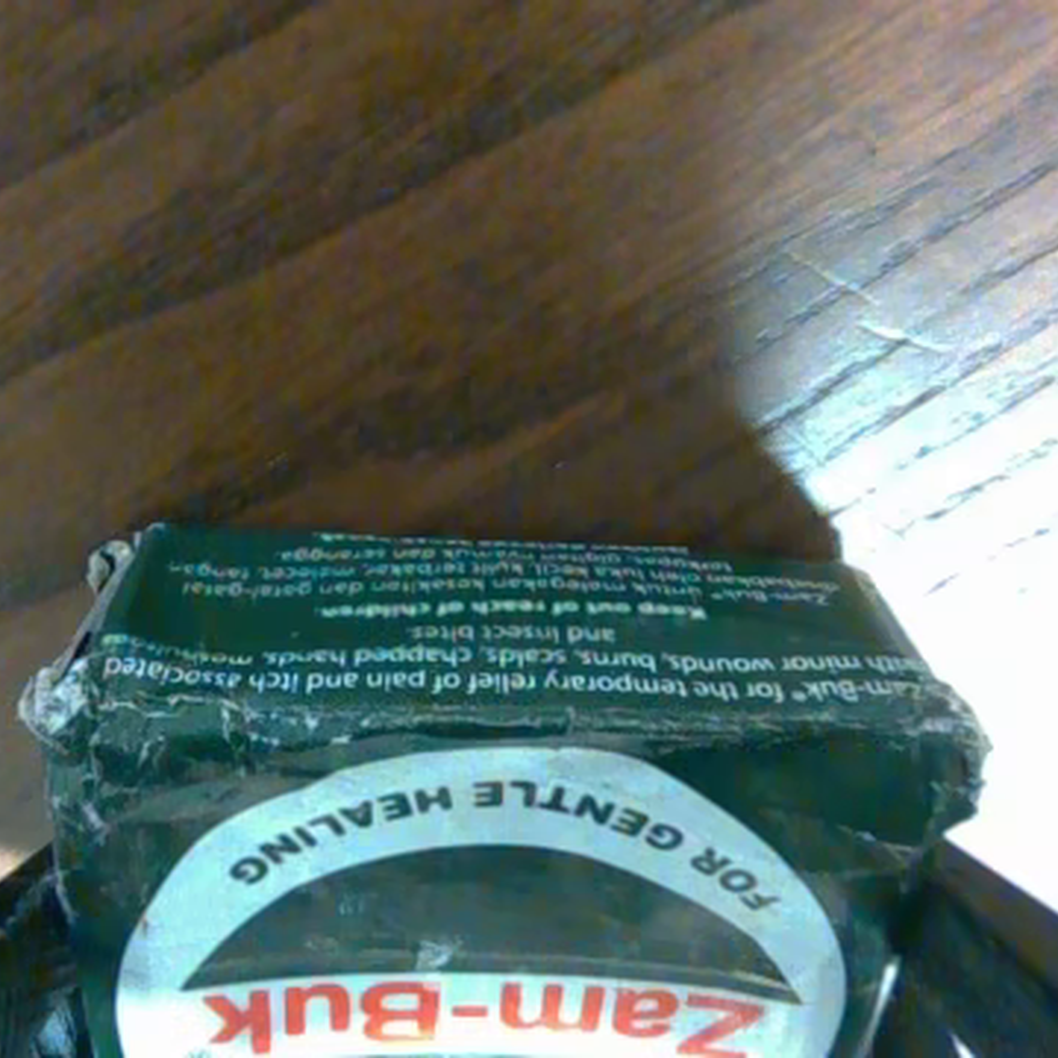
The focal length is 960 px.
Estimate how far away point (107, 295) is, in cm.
7.3
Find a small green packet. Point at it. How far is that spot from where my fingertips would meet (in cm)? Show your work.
Where the fingertips would meet: pixel (441, 874), depth ≈ 9.5 cm
Small green packet: pixel (506, 797), depth ≈ 6.2 cm
Ahead = object depth - fingertip depth = 6.2 - 9.5 = -3.3 cm
Right of the fingertips ≈ 0.4 cm
Down from the fingertips ≈ -1.7 cm
Distance = sqrt(ahead^2 + right^2 + down^2) = sqrt((-3.3)^2 + 0.4^2 + (-1.7)^2) = 3.7 cm
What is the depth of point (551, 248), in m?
0.072
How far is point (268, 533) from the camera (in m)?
0.080
